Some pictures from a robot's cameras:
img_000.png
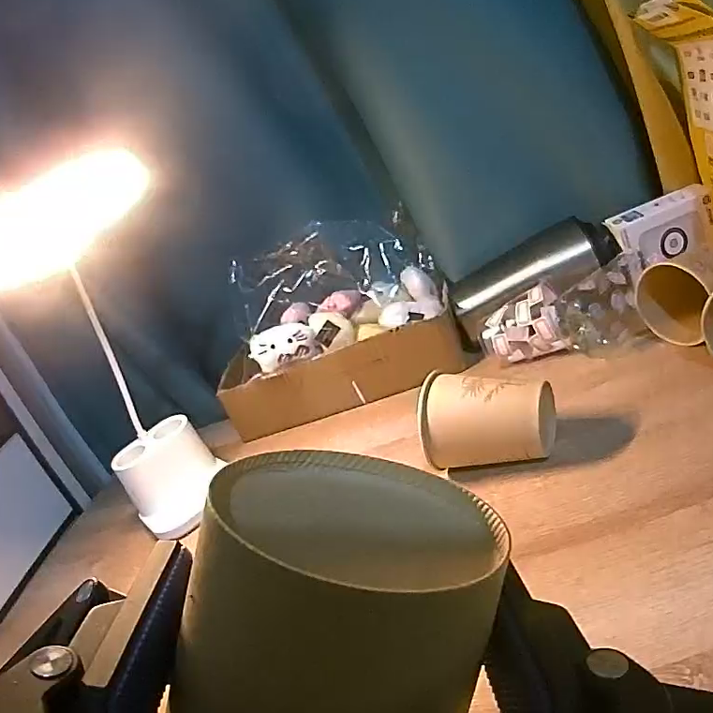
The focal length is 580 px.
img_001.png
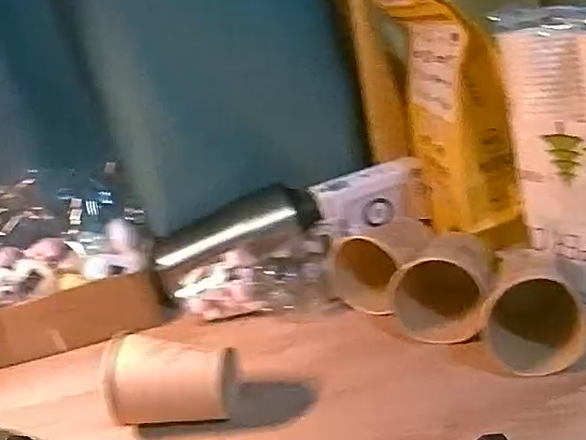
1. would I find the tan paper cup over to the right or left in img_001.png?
Left
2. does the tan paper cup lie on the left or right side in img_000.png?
Right
